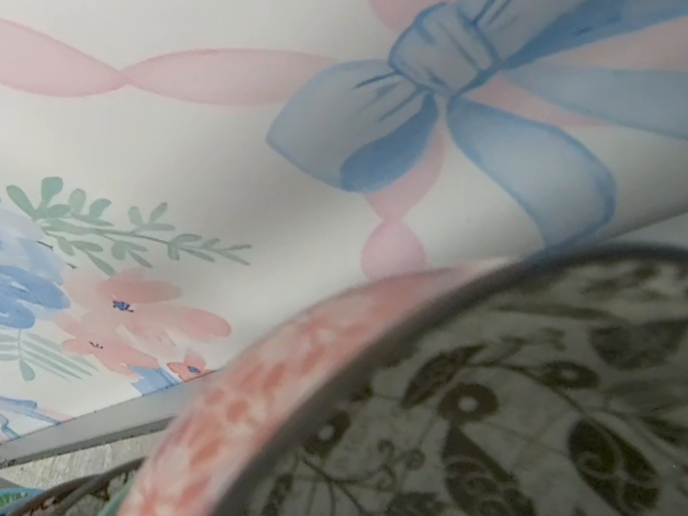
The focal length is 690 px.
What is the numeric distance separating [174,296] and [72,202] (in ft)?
0.269

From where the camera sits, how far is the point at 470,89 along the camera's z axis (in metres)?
0.238

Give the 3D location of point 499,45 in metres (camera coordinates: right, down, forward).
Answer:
(0.041, -0.058, 0.224)

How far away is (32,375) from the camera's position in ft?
1.699

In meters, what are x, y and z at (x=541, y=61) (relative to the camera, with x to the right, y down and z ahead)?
(0.052, -0.054, 0.228)

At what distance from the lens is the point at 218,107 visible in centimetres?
25.5

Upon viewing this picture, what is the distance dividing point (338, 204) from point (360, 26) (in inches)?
3.35

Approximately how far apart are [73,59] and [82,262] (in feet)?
0.479

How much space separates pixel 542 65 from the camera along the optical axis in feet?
0.749

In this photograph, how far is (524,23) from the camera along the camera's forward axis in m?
0.217

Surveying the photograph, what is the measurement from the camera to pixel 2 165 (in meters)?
0.298

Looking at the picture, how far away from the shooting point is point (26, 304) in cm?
41.7

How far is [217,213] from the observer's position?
1.010 ft

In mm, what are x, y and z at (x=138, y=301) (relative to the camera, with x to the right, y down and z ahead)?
(-116, 24, 385)

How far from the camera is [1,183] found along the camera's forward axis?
0.310 m

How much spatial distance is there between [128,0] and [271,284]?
162mm

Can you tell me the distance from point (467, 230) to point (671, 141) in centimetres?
7.0
